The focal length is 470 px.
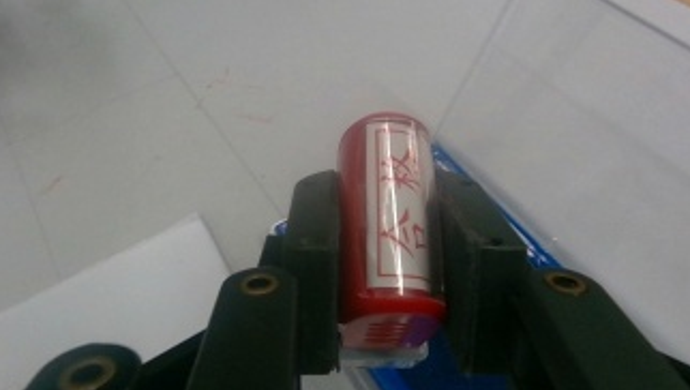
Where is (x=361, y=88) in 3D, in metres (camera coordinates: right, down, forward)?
(0.009, -0.059, 0.256)

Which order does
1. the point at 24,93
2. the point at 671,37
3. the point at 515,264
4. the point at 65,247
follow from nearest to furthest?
the point at 515,264 → the point at 65,247 → the point at 24,93 → the point at 671,37

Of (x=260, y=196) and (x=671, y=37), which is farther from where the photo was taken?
(x=671, y=37)

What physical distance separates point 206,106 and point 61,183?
8.0 cm

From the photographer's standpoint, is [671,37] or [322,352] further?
[671,37]

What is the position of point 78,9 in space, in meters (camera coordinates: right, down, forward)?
(-0.175, -0.122, 0.300)

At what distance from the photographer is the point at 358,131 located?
0.350 ft

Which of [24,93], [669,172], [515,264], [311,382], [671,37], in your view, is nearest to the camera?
[515,264]

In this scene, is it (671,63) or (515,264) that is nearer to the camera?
(515,264)

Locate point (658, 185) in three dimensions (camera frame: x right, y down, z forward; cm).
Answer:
(14.8, -0.5, 21.9)

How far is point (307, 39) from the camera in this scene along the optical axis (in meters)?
0.28

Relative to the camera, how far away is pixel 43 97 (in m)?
0.25

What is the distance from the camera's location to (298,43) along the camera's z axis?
279 millimetres

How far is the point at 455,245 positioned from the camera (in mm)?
83

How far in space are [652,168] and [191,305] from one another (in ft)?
0.72

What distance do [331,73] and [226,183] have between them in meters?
0.09

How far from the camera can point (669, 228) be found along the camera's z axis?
20.6 cm

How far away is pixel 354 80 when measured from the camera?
0.26 metres

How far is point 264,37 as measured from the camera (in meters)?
0.28

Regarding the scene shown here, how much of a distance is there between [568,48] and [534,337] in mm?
141

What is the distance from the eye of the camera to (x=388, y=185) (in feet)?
0.31

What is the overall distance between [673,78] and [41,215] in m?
0.34

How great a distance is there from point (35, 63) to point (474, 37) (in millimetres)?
263
